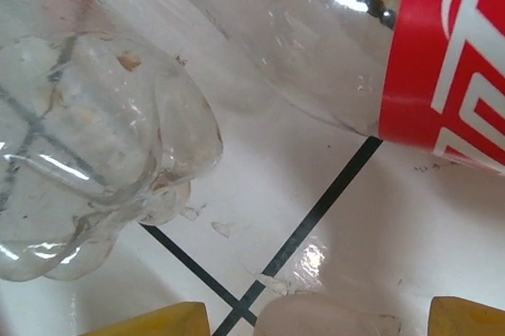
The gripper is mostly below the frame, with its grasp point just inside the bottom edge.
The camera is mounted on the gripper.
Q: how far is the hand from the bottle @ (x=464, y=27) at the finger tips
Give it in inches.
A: 2.6 inches.
